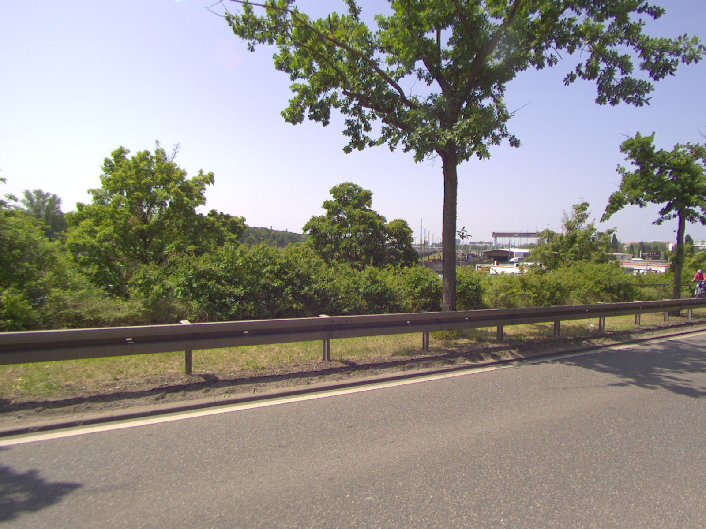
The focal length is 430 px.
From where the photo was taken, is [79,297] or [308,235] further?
[308,235]

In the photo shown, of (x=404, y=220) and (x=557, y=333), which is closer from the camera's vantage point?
(x=557, y=333)

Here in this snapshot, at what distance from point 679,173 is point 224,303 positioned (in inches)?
611

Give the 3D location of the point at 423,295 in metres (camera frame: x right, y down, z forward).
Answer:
(2.02, 0.85, 12.70)

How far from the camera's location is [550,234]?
999 inches

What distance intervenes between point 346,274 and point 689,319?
10270 millimetres

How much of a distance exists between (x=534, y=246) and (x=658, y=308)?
11389 millimetres

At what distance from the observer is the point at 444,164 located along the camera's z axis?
841 centimetres

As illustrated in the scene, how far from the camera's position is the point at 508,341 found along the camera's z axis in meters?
8.22

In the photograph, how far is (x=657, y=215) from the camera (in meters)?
16.0

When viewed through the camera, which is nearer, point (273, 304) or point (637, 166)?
point (273, 304)

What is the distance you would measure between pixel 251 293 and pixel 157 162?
427 cm

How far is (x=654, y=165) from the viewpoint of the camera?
51.5 feet

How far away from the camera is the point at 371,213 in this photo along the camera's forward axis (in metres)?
18.3

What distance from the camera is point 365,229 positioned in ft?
57.2

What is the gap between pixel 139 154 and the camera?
442 inches

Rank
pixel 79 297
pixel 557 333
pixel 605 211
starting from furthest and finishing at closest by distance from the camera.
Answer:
pixel 605 211, pixel 557 333, pixel 79 297

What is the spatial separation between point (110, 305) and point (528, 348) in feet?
25.9

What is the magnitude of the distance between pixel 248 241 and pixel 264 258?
708 millimetres

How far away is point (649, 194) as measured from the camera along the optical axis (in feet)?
50.9

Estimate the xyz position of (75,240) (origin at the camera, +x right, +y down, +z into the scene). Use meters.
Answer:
(-6.25, -0.51, 9.50)

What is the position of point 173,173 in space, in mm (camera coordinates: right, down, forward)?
(-4450, -2155, 10554)

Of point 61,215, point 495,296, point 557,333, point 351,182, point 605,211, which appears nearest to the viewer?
point 557,333
